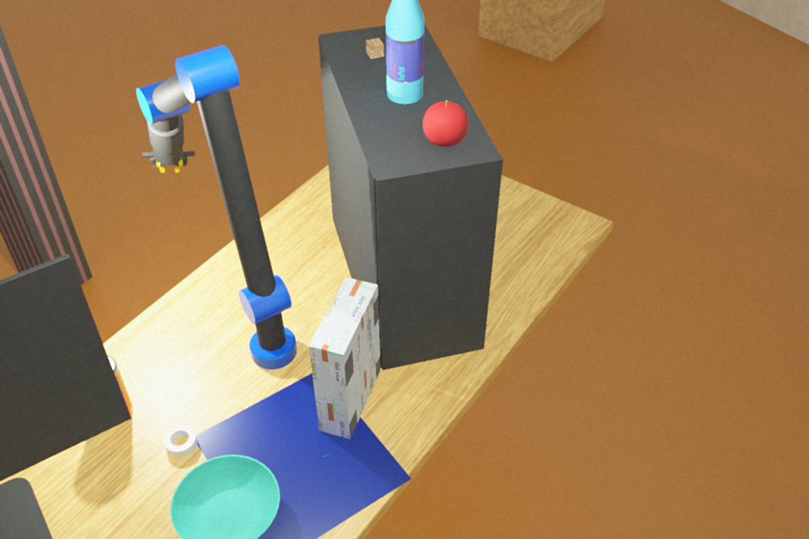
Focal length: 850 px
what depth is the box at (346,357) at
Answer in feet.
Around 4.4 feet.
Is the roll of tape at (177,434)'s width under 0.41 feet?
yes
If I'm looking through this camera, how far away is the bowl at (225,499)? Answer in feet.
Around 4.5 feet.
